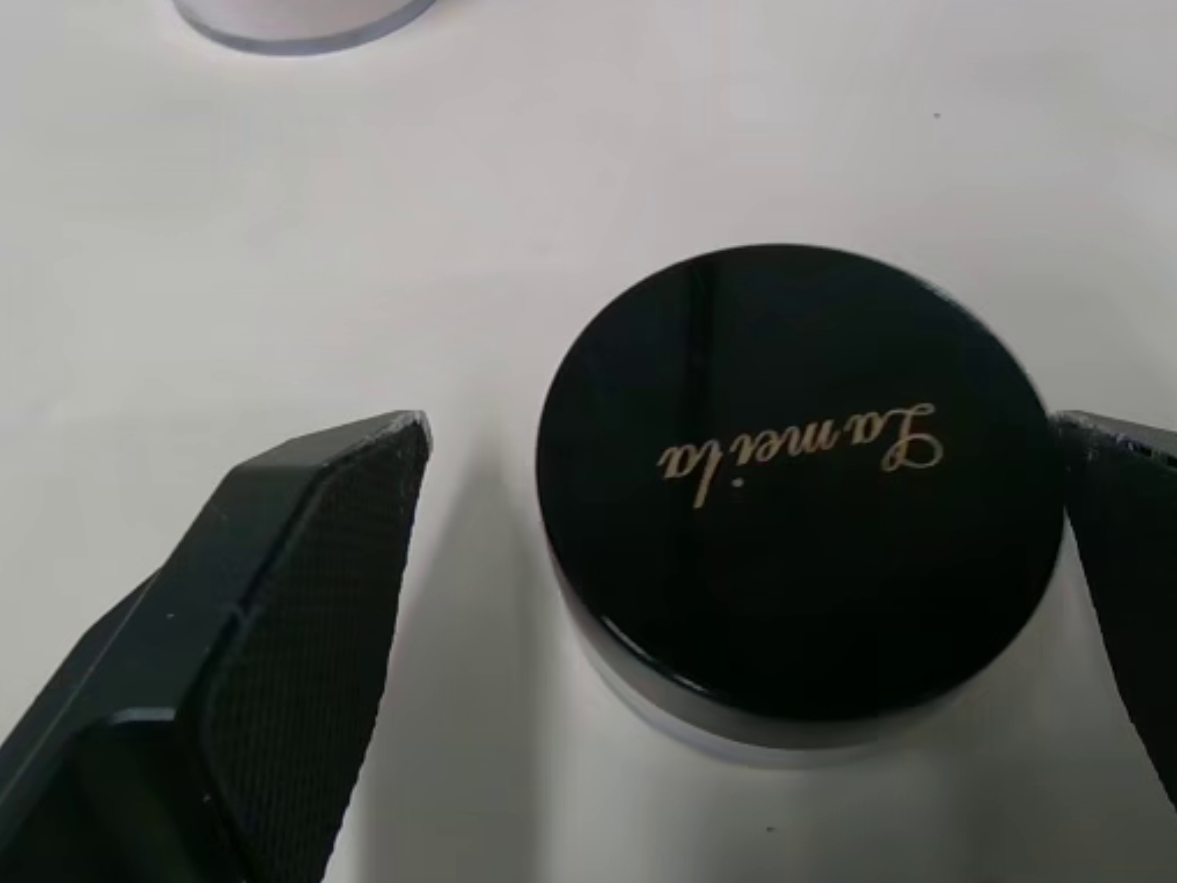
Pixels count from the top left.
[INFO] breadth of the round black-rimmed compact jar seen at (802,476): 2.0 inches
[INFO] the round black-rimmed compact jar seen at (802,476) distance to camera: 3.4 inches
